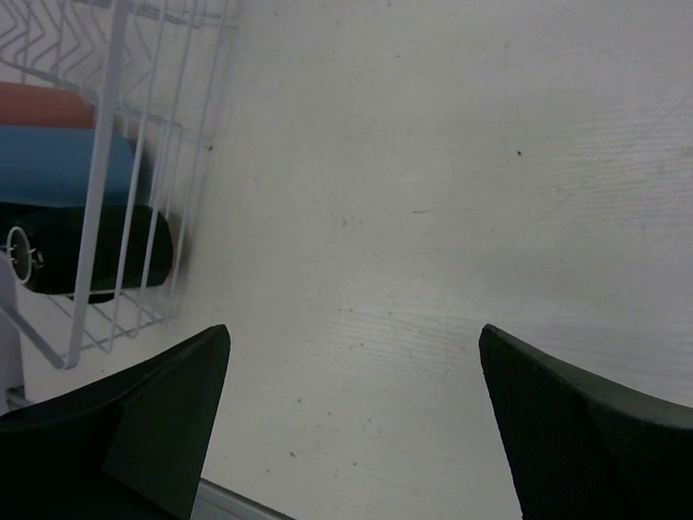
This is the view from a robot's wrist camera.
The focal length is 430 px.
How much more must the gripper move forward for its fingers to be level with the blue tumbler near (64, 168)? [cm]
Approx. 22.9 centimeters.

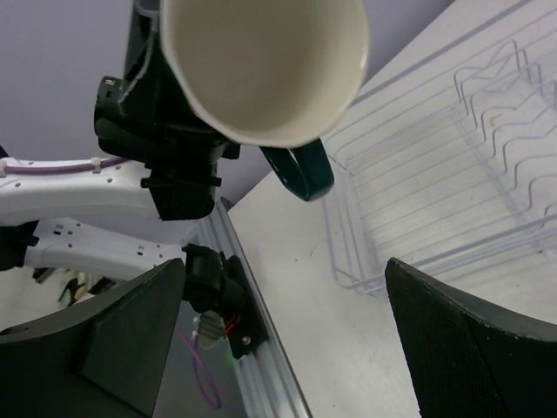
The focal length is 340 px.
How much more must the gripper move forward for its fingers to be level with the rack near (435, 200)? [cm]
Approx. 25.2 centimeters.

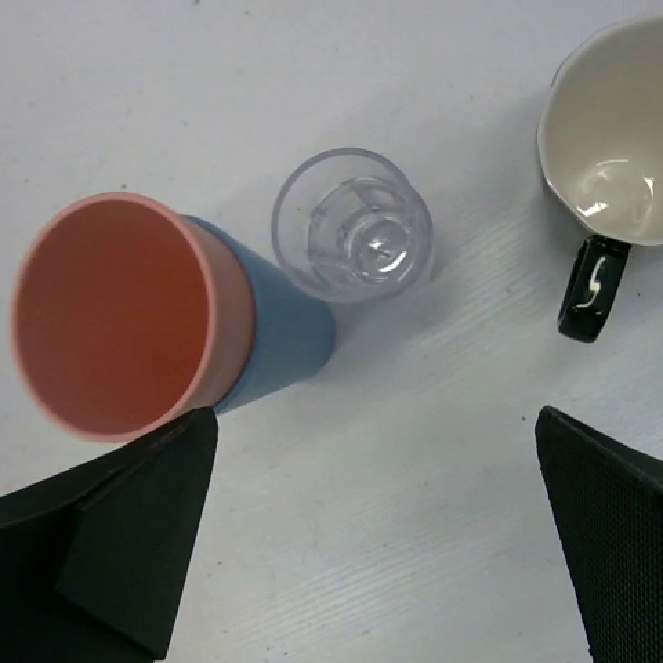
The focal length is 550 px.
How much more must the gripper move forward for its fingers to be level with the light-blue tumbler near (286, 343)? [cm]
Approx. 7.0 centimeters.

